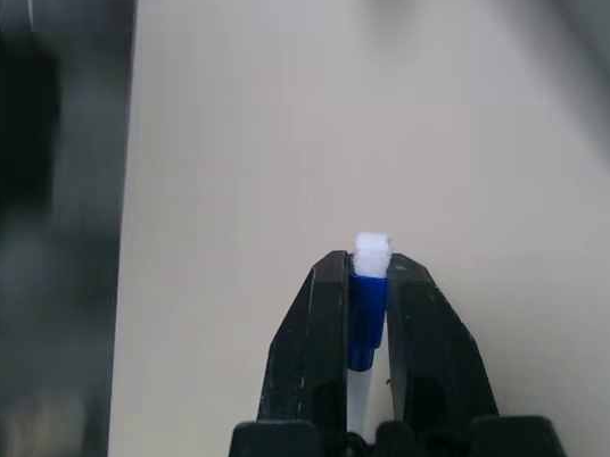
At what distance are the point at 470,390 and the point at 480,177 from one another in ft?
0.462

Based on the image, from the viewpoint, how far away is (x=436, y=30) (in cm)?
20.6

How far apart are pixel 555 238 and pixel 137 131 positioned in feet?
0.649

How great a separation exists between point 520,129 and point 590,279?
0.239 feet

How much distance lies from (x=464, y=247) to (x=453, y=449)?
0.144m

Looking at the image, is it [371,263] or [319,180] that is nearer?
[371,263]

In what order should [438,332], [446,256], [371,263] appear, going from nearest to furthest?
[438,332]
[371,263]
[446,256]

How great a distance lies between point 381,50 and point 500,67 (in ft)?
0.179

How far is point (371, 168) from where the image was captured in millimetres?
204

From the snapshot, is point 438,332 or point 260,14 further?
point 260,14

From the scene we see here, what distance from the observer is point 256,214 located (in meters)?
0.207

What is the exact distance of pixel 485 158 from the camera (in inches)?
7.83

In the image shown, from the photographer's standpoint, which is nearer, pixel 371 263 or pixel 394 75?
pixel 371 263

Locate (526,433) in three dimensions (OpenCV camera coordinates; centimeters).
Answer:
(3.1, 2.9, 6.1)

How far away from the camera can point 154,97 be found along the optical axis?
0.708 ft

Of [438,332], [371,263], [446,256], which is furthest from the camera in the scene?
[446,256]

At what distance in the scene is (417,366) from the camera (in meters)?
0.083

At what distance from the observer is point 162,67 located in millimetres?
217

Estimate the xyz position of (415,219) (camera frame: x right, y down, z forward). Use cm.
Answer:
(5.0, -0.4, 20.0)

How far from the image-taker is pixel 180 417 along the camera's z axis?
0.202m

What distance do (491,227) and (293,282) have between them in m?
0.091

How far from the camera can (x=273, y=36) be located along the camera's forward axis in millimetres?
213

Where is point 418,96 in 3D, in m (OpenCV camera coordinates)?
(0.052, -0.061, 0.204)
